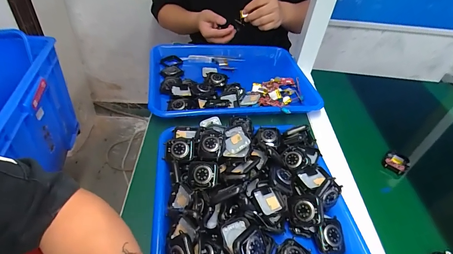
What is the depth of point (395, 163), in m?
0.47
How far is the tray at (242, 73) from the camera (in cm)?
60.3
